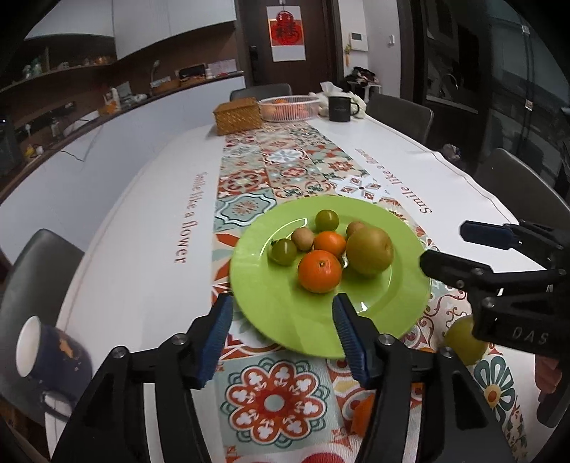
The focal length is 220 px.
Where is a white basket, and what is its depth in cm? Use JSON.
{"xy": [291, 108], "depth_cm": 67.4}
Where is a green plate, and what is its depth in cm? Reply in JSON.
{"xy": [295, 317], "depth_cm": 18.7}
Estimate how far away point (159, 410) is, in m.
0.042
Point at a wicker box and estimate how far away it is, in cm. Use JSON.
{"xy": [240, 114], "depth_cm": 64.3}
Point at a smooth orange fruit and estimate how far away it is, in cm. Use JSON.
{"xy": [319, 270], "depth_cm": 19.5}
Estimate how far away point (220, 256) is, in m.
0.267
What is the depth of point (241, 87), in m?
1.401
